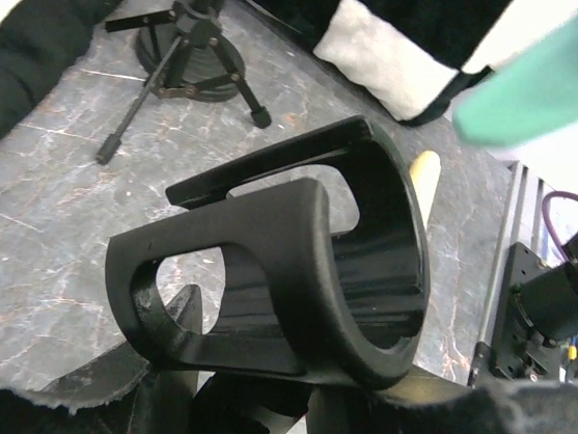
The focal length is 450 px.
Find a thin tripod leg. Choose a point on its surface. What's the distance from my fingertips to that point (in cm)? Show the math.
Where the fingertips would meet: pixel (250, 295), depth ≈ 14.9 cm
Thin tripod leg: pixel (110, 146), depth ≈ 31.8 cm
Ahead = object depth - fingertip depth = 31.8 - 14.9 = 16.9 cm
Right of the fingertips ≈ -10.2 cm
Down from the fingertips ≈ -8.4 cm
Total distance = √(ahead² + right² + down²) = √(16.9² + (-10.2)² + (-8.4)²) = 21.5 cm
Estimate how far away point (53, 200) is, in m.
0.29
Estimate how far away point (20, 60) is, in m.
0.31
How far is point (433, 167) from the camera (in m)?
0.49
